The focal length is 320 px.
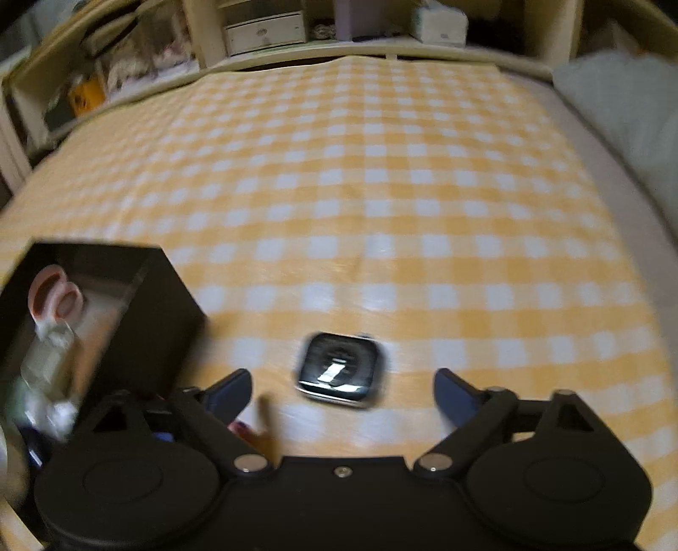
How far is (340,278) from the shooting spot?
0.20 meters

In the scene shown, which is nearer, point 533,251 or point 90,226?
point 533,251

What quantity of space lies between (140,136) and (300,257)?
15.22 inches

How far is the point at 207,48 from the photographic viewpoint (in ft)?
1.40

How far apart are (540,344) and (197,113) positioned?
49.2cm

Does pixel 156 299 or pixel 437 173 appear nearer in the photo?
pixel 156 299

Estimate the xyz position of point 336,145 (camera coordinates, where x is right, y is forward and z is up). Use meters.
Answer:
(-0.010, 0.284, 0.145)

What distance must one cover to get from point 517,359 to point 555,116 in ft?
1.25

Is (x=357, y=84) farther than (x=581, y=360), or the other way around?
(x=357, y=84)

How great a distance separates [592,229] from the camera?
8.27 inches

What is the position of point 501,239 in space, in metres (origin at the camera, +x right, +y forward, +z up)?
(0.113, 0.209, 0.040)

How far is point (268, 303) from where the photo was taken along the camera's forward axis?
0.656 ft

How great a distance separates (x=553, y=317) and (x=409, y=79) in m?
0.38

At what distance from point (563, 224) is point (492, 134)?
139mm

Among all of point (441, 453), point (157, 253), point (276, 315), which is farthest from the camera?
point (276, 315)

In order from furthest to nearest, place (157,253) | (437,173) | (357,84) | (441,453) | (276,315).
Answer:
(357,84) > (437,173) > (276,315) > (157,253) > (441,453)

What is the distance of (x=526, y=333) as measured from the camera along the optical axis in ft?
0.56

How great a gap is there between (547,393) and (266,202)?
249 mm

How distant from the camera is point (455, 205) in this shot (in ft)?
0.76

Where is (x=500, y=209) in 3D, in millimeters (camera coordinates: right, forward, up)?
(124, 225, 68)

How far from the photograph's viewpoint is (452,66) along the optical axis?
39.4 cm

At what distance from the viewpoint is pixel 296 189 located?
0.839ft

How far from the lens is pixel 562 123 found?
30.9 centimetres
